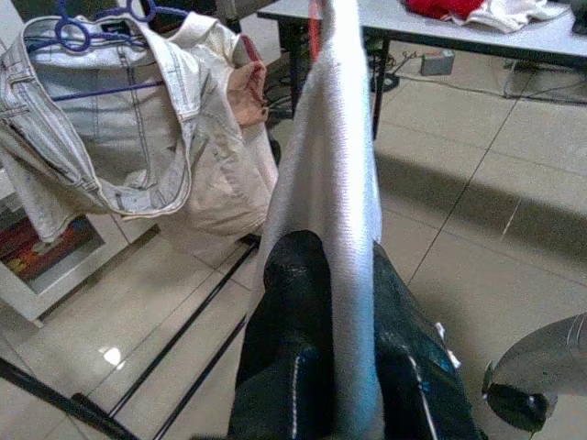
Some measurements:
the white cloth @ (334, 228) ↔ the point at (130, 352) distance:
116.7 centimeters
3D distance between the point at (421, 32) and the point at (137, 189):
65.3 centimeters
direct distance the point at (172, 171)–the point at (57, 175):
17.7 centimeters
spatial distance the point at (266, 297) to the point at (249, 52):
67.1 centimeters
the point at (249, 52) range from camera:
65.5 centimeters
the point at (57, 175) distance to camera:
58.9 centimeters
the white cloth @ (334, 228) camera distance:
6.9 centimeters
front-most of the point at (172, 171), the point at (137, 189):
the point at (172, 171)
